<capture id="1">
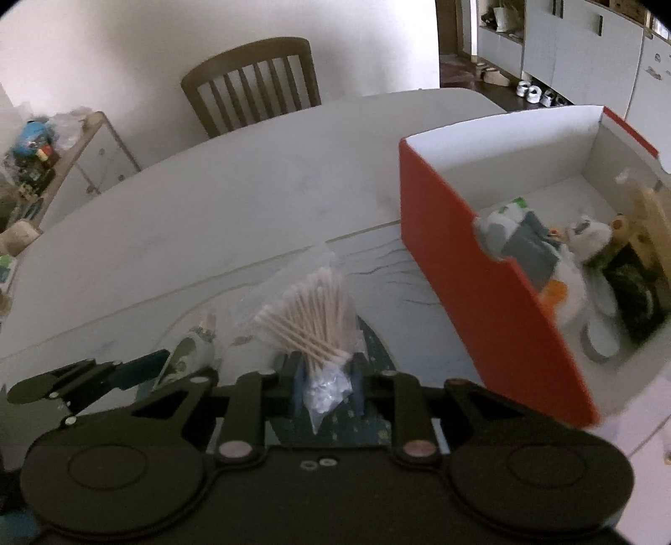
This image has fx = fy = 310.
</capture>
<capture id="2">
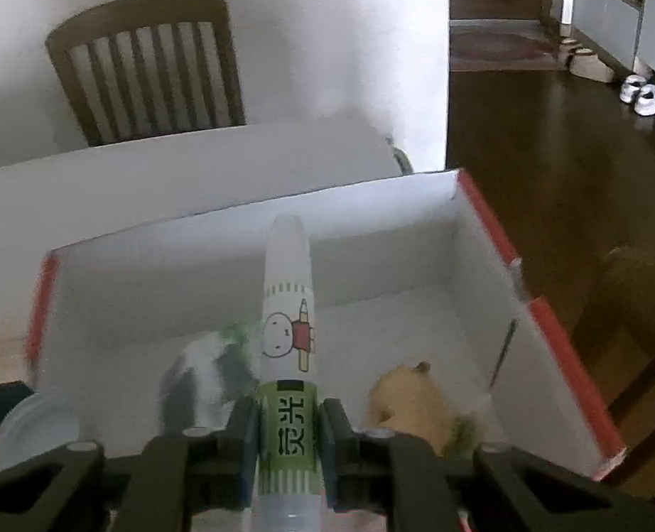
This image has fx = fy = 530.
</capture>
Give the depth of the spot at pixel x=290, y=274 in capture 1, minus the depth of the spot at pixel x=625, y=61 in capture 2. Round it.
-1.87 m.
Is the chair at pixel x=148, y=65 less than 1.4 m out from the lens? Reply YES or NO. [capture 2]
YES.
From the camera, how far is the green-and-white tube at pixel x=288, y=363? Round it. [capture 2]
About 0.15 m.
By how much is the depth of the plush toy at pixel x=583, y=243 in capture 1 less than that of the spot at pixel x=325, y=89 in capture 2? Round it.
1.04 m.
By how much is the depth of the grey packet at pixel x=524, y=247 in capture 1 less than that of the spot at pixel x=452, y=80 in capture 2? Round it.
2.00 m.
